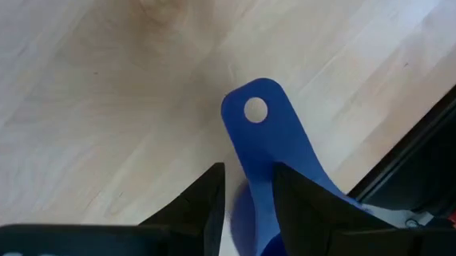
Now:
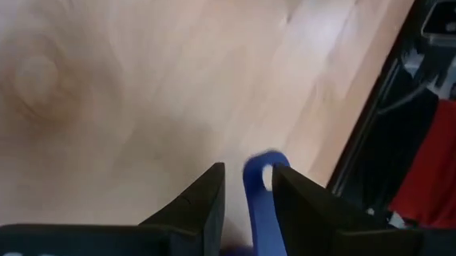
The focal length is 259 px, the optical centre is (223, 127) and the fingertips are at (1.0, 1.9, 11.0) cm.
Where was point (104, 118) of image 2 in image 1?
[192, 30]
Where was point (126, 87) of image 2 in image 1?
[216, 4]
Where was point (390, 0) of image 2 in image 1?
out of view
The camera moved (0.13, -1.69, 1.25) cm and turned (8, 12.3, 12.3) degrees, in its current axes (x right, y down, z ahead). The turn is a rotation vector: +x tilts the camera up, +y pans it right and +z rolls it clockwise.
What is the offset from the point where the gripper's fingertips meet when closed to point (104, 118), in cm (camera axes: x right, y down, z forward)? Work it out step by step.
Same point in image 1: (192, 30)
Lens distortion: small
Corrected for the turn = (192, 30) rotated by (-8, -12.3, -12.3) degrees = (119, 80)
Disparity in y = 80 - 118 = -38 px
Pixels from centre = 80 - 127 = -47 px
Depth = (focal length · move down - pixels from centre · move ahead) / disparity = (259 · (-1.69) - (-47) · 1.25) / (-38) = (-437.71 - (-58.75)) / (-38) = -378.96 / (-38) = 10.0 cm
Right of the camera = (x - centre x) · depth / focal length = (104 - 223) · 10.0 / 259 = -4.6 cm
Down from the camera = (y - centre y) · depth / focal length = (118 - 127) · 10.0 / 259 = -0.3 cm
Offset = (right, down, depth) - fingertips = (-4.6, -0.3, 10.0) - (1.0, 1.9, 11.0) = (-5.6, -2.2, -1.0) cm
Would the fingertips close on that exact spot? no
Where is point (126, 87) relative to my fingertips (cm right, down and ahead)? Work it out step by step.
Same point in image 1: (216, 4)
Lens distortion: small
Corrected for the turn = (216, 4) rotated by (-8, -12.3, -12.3) degrees = (139, 52)
Disparity in y = 52 - 87 = -35 px
Pixels from centre = 52 - 127 = -75 px
Depth = (focal length · move down - pixels from centre · move ahead) / disparity = (259 · (-1.69) - (-75) · 1.25) / (-35) = (-437.71 - (-93.75)) / (-35) = -343.96 / (-35) = 9.8 cm
Right of the camera = (x - centre x) · depth / focal length = (126 - 223) · 9.8 / 259 = -3.7 cm
Down from the camera = (y - centre y) · depth / focal length = (87 - 127) · 9.8 / 259 = -1.5 cm
Offset = (right, down, depth) - fingertips = (-3.7, -1.5, 9.8) - (1.0, 1.9, 11.0) = (-4.7, -3.4, -1.2) cm
Would the fingertips close on that exact spot? no
